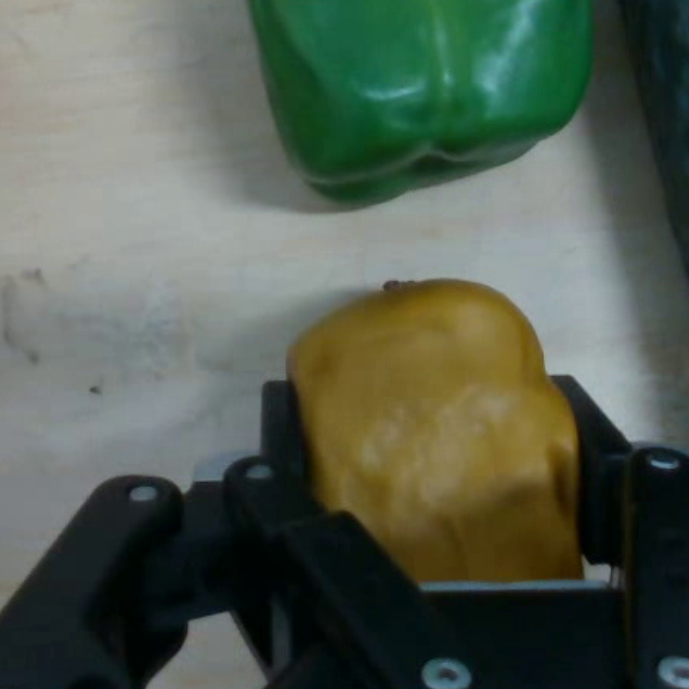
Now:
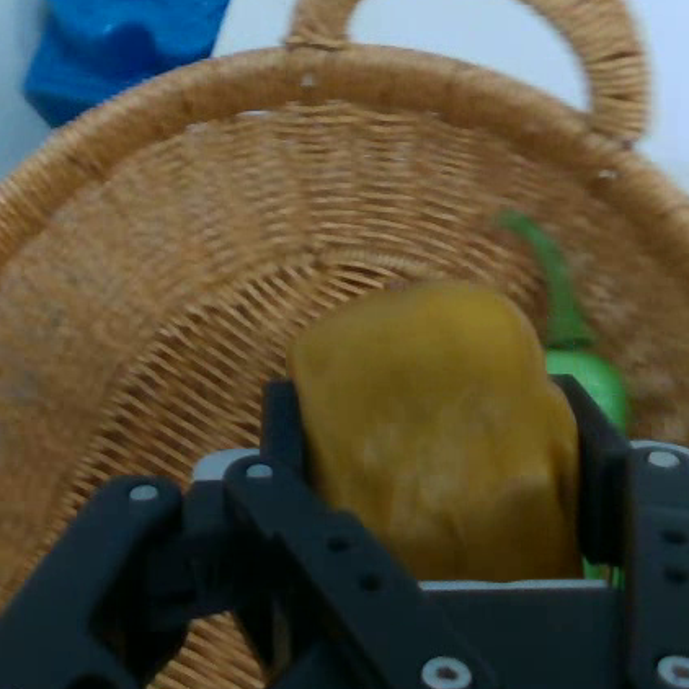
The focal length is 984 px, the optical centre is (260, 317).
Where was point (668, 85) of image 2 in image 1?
out of view
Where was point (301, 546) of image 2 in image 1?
on the gripper
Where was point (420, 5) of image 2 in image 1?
out of view
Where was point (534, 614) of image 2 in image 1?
on the gripper
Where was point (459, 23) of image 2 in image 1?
out of view
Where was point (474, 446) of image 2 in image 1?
moved
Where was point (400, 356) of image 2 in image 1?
moved
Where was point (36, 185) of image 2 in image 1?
out of view
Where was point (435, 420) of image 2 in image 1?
moved
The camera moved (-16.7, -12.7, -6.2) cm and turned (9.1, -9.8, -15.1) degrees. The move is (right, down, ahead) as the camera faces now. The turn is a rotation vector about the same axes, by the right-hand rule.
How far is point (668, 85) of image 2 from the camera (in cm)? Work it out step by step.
In image 1: out of view, so can't triangulate
Depth by eye ≈ 37.3 cm
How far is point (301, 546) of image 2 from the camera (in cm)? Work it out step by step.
In image 1: it moves with the camera, so can't triangulate
Depth by eye ≈ 11.7 cm
